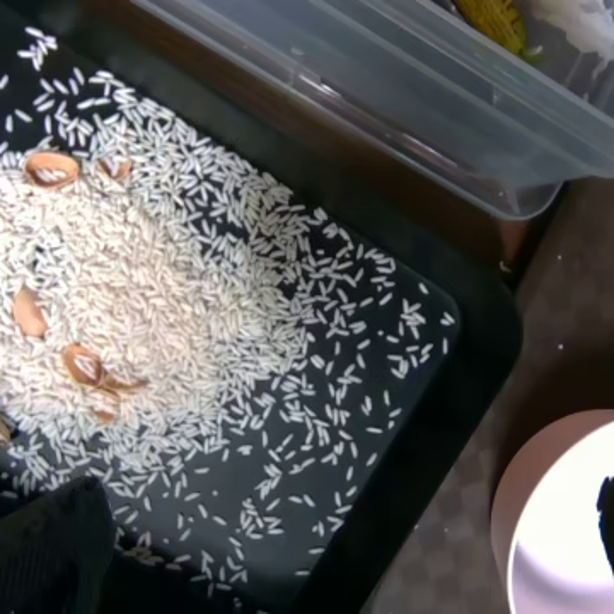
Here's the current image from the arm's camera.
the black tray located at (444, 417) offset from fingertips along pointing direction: 0.12 m
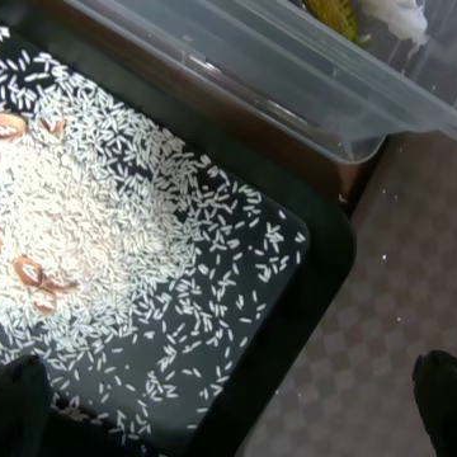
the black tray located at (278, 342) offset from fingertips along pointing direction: 0.11 m
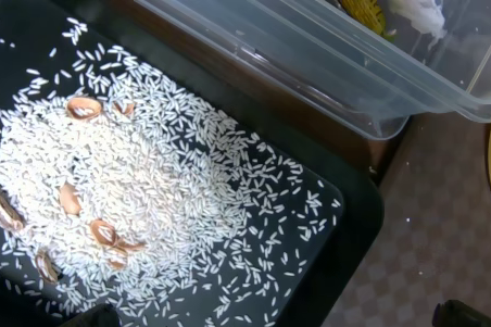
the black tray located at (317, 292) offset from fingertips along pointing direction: 0.11 m
